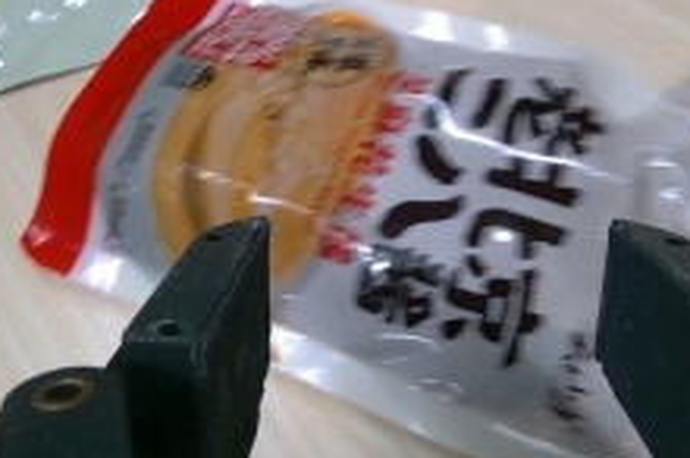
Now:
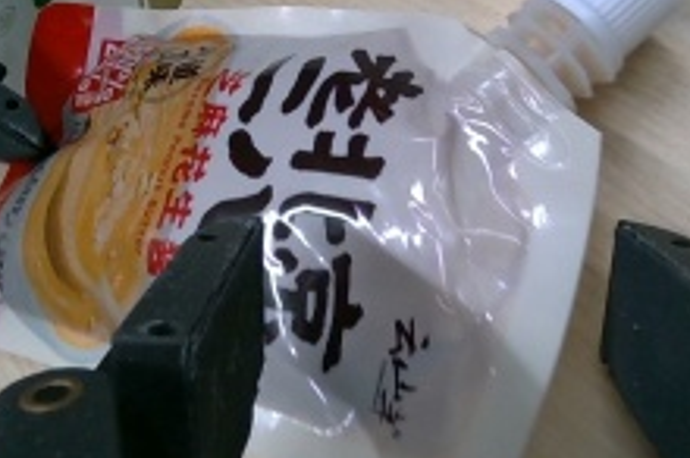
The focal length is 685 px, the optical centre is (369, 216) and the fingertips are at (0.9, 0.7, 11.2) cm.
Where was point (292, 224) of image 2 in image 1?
[485, 235]
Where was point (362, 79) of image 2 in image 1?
[552, 109]
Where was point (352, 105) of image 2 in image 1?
[546, 133]
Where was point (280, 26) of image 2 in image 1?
[440, 31]
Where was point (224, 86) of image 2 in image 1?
[404, 87]
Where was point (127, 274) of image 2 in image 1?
[288, 251]
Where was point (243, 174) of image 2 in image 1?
[433, 179]
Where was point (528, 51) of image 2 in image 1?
out of view
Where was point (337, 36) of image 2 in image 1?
[506, 55]
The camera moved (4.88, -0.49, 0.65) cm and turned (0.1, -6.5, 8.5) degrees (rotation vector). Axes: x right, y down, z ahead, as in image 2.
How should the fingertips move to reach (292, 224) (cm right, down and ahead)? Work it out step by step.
In image 1: (485, 235)
Lens distortion: small
Without the rotation = (485, 235) rotated by (-0.1, 6.5, -8.5) degrees = (568, 213)
Parallax in x = 568 - 292 = 276 px
Pixels from centre = 568 - 369 = 199 px
Depth = (focal length * move right - pixels from centre * move ahead) / parallax = (685 * 4.88 - 199 * 0.65) / 276 = (3342.8 - 129.35) / 276 = 3213.45 / 276 = 11.6 cm
Right of the camera = (x - centre x) * depth / focal length = (292 - 369) * 11.6 / 685 = -1.3 cm
Down from the camera = (y - centre y) * depth / focal length = (224 - 216) * 11.6 / 685 = 0.1 cm
Offset = (right, down, depth) - fingertips = (-1.3, 0.1, 11.6) - (0.9, 0.7, 11.2) = (-2.2, -0.6, 0.4) cm
Is that point where the fingertips would close? maybe
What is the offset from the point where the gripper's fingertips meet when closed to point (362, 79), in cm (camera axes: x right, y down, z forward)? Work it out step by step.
In image 1: (552, 109)
Lens distortion: small
Without the rotation = (552, 109) rotated by (-0.1, 6.5, -8.5) degrees = (619, 74)
Parallax in x = 619 - 362 = 257 px
Pixels from centre = 619 - 369 = 250 px
Depth = (focal length * move right - pixels from centre * move ahead) / parallax = (685 * 4.88 - 250 * 0.65) / 257 = (3342.8 - 162.5) / 257 = 3180.3 / 257 = 12.4 cm
Right of the camera = (x - centre x) * depth / focal length = (362 - 369) * 12.4 / 685 = -0.1 cm
Down from the camera = (y - centre y) * depth / focal length = (79 - 216) * 12.4 / 685 = -2.5 cm
Offset = (right, down, depth) - fingertips = (-0.1, -2.5, 12.4) - (0.9, 0.7, 11.2) = (-1.0, -3.2, 1.2) cm
Is that point where the fingertips would close? no
